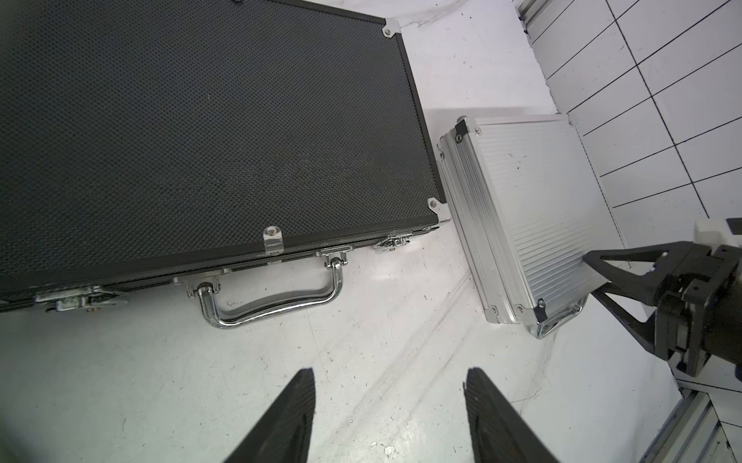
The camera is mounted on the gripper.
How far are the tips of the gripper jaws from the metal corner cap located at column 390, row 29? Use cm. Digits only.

27.8

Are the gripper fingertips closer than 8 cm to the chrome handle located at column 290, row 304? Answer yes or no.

no

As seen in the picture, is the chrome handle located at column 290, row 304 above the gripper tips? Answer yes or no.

yes

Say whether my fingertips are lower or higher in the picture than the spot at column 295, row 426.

higher

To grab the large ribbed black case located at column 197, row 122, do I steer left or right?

left

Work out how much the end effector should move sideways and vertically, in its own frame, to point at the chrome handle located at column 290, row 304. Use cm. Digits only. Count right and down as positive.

[-7.1, 5.8]

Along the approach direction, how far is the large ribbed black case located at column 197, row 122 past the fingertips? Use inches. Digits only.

4.6

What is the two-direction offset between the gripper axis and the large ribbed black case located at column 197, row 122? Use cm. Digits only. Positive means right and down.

[-11.6, -7.1]

